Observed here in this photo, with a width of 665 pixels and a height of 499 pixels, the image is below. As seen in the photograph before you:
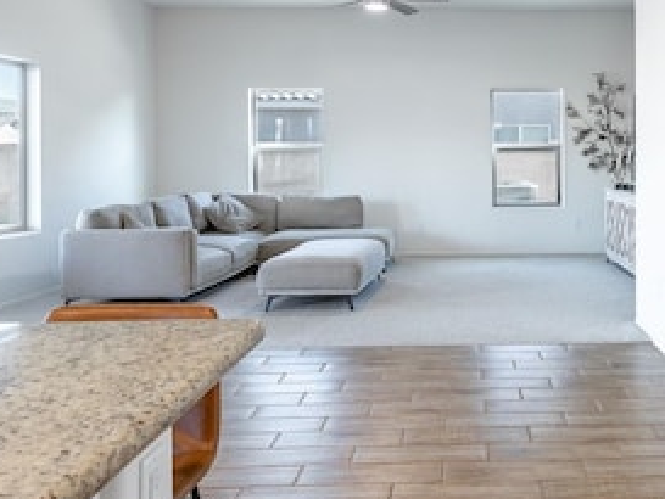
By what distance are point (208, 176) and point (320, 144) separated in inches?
50.8

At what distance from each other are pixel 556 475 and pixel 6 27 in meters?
5.37

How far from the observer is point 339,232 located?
7.58m

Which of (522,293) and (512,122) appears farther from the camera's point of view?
(512,122)

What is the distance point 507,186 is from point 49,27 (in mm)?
4742

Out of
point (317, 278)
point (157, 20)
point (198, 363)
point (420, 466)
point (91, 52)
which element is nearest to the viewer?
point (198, 363)

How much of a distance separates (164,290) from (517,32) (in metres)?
4.68

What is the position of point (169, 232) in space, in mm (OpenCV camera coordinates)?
(-1160, -158, 6048)

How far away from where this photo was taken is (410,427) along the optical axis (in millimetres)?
3300

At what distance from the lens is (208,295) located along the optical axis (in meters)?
6.78

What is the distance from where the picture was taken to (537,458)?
113 inches

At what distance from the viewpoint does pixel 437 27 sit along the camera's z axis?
8.16m

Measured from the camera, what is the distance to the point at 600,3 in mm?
7381

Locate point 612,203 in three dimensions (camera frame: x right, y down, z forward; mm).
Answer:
(2817, -446, 7102)

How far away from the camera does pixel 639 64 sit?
4.44 metres

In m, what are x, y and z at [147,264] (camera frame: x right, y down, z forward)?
(-1.31, 0.08, 6.07)

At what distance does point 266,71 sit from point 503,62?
8.76ft

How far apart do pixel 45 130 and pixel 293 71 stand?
2752 mm

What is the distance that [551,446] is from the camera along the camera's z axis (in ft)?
9.74

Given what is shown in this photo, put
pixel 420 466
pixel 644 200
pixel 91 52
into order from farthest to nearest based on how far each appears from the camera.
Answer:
pixel 91 52 → pixel 644 200 → pixel 420 466

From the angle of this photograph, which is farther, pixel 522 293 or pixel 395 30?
pixel 395 30

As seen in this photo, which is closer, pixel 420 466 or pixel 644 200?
pixel 420 466

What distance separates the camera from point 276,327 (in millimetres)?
5298
